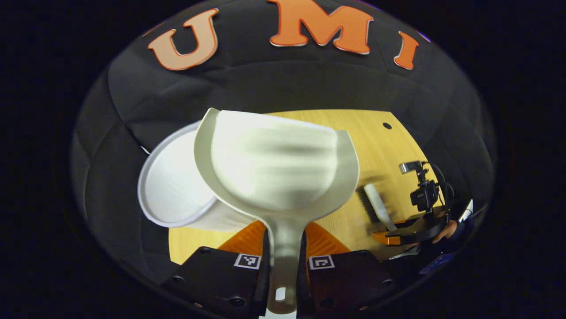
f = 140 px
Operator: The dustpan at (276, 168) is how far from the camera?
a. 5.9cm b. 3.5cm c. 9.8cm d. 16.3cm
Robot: d
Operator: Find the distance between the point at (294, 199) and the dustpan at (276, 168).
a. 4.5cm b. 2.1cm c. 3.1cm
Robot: a
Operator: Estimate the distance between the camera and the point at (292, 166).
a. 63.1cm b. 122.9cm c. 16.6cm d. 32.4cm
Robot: c
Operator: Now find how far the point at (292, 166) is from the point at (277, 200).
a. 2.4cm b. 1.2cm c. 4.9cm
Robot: c
